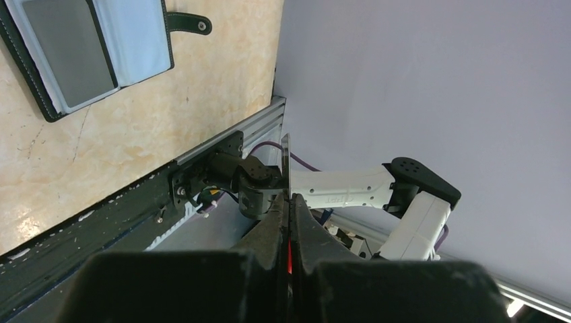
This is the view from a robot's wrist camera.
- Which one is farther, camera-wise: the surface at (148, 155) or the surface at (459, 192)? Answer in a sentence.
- The surface at (459, 192) is more distant.
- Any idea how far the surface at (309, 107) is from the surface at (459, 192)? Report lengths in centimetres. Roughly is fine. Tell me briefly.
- Looks like 39 centimeters.
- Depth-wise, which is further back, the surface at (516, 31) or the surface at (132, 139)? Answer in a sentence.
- The surface at (516, 31) is the farther one.
